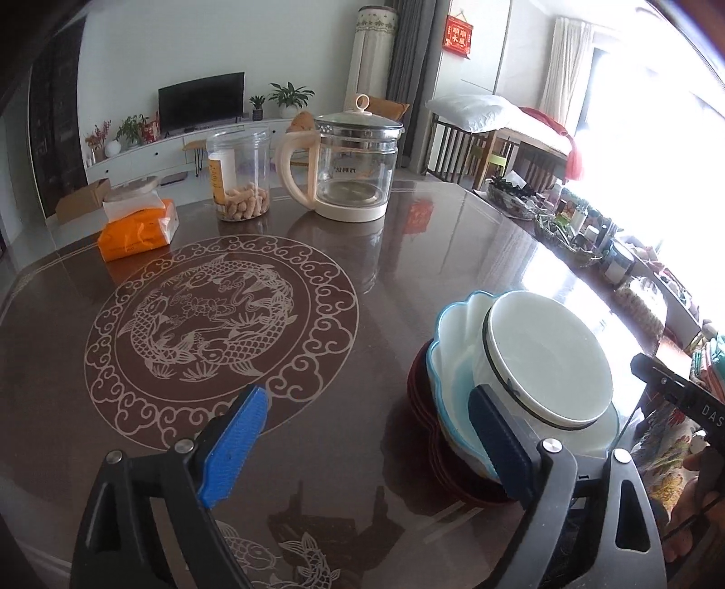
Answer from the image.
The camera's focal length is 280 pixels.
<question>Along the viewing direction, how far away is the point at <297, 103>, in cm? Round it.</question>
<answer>205</answer>
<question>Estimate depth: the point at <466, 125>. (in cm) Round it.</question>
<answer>135</answer>
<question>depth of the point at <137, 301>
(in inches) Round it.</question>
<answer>11</answer>
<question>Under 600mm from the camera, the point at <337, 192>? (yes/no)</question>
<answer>yes</answer>
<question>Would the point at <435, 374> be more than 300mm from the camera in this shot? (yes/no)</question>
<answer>no</answer>
